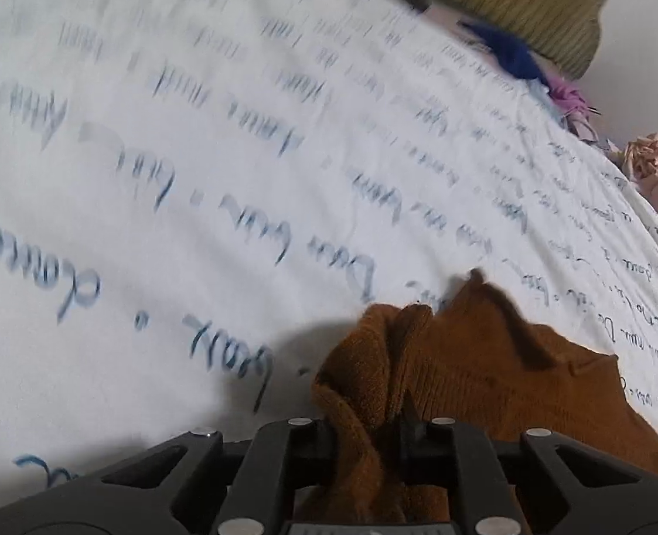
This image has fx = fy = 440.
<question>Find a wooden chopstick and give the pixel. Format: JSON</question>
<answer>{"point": null}</answer>
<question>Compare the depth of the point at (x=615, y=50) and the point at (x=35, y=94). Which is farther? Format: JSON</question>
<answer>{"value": "point at (x=615, y=50)"}</answer>
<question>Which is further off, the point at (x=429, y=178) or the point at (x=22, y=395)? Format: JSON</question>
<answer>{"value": "point at (x=429, y=178)"}</answer>
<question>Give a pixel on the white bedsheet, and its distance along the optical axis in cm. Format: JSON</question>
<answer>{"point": [140, 169], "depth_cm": 17.3}</answer>
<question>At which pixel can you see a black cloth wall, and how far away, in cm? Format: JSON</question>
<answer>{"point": null, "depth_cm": null}</answer>
